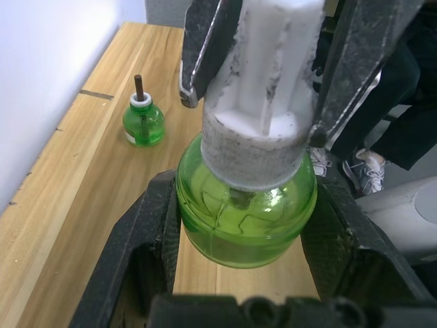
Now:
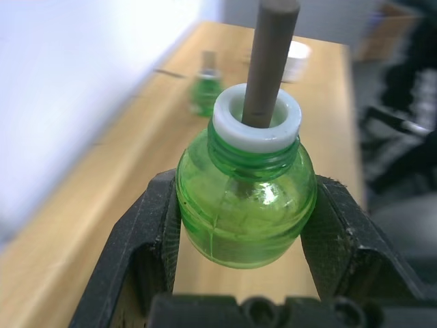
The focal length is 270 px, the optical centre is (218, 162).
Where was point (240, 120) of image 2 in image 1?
moved
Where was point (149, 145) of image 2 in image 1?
[81, 192]
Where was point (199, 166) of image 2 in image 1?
moved
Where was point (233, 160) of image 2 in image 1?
moved
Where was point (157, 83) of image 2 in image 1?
[79, 109]
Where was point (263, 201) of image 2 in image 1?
moved
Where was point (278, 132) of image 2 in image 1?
moved
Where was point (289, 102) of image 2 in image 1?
moved
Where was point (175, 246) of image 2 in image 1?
on the gripper
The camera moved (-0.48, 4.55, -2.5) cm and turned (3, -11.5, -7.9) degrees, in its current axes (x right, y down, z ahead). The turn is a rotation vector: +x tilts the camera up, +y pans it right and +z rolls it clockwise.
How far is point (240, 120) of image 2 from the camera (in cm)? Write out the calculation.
Match in image 1: it moved, so can't triangulate
Depth ≈ 6.8 cm
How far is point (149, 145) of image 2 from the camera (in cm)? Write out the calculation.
Match in image 1: (81, 192)
Lens distortion: small
Corrected for the turn = (81, 192) rotated by (-3, 11.5, 7.9) degrees = (139, 189)
Shift in y = 189 - 145 = 44 px
Pixels from centre = 189 - 162 = 27 px
Depth = (focal length · move down - pixels from centre · move ahead) / shift = (270 · 4.55 - 27 · (-2.5)) / 44 = (1228.5 - (-67.5)) / 44 = 1296 / 44 = 29.5 cm
